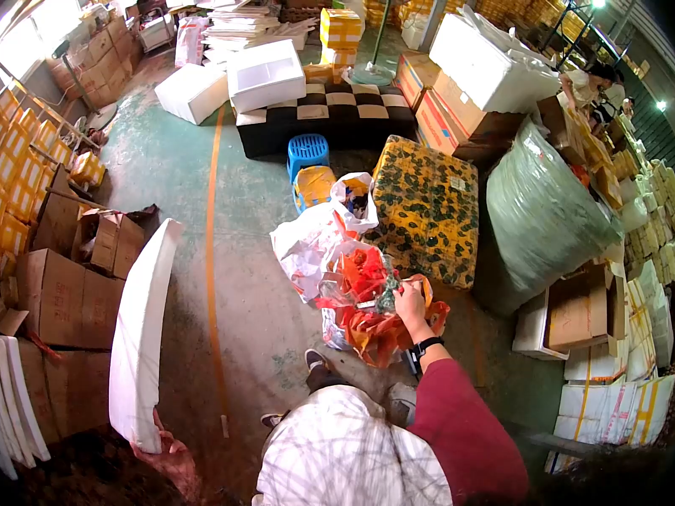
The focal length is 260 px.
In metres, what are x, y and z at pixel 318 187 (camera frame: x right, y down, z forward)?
(-0.105, -0.365, 1.414)

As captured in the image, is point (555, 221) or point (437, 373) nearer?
point (437, 373)

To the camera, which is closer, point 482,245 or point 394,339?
point 394,339

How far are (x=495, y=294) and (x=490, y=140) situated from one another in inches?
41.27

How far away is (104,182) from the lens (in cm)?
140.5

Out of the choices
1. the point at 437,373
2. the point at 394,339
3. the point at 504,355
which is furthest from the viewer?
the point at 504,355

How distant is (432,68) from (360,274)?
1.591 meters

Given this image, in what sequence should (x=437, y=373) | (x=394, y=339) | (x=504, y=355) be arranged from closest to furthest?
(x=437, y=373)
(x=394, y=339)
(x=504, y=355)

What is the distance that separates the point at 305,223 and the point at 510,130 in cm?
138.9

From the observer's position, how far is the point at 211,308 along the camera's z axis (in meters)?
1.364

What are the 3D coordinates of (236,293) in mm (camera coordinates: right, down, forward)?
(-593, 239, 1430)

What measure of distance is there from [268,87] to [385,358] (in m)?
1.479

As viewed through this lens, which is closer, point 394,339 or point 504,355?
point 394,339

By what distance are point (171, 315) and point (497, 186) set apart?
6.727ft

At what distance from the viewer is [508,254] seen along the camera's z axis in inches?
45.98

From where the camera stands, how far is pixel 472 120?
3.880 ft

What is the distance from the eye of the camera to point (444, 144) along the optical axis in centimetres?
138.2

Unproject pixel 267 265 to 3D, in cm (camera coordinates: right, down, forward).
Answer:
(-41.2, 7.2, 148.9)

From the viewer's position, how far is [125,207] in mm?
1410

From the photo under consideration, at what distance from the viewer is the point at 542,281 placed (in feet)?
3.466

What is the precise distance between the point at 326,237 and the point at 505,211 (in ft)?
2.994

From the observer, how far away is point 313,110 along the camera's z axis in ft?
4.697

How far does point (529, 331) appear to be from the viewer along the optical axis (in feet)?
4.562
